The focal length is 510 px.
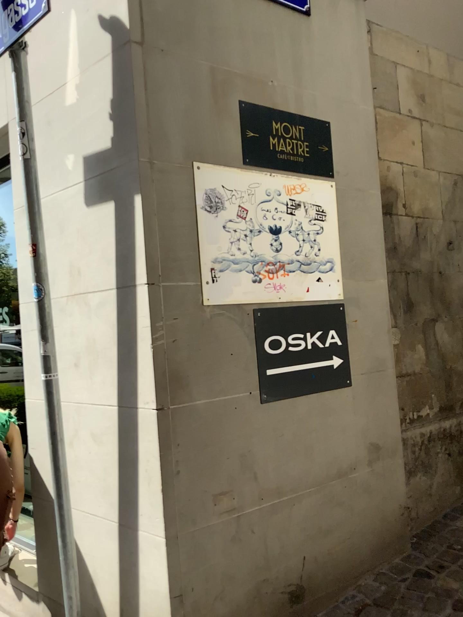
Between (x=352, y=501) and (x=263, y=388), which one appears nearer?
(x=263, y=388)

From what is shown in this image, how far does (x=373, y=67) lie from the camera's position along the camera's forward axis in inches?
115

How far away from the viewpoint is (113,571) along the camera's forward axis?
206cm

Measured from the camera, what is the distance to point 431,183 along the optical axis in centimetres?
316

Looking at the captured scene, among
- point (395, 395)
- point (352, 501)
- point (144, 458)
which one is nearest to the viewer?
point (144, 458)

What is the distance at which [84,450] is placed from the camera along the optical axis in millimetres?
2174

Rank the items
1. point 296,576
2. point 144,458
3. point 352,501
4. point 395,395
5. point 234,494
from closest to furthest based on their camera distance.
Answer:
point 144,458 < point 234,494 < point 296,576 < point 352,501 < point 395,395

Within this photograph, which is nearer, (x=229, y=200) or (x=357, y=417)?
(x=229, y=200)

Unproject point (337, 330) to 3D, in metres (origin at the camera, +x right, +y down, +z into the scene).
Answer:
(0.50, 0.11, 2.44)

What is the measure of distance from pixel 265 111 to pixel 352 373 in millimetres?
1285

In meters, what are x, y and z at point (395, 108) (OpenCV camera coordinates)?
(0.95, -1.16, 2.99)

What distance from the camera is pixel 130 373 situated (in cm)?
196

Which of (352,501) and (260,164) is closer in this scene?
(260,164)

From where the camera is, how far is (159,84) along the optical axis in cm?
196

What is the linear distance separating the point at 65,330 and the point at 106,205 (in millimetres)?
598

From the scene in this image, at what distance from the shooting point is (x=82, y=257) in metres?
2.15

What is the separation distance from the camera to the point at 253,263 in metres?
2.16

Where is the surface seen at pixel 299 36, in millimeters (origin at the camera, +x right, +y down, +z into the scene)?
(315, -1282, 2426)

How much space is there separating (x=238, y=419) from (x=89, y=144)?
128 centimetres

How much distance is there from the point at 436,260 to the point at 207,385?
183 centimetres

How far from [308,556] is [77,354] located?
1.34 m

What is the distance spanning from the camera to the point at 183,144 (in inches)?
78.8

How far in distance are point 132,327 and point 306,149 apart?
3.87 feet
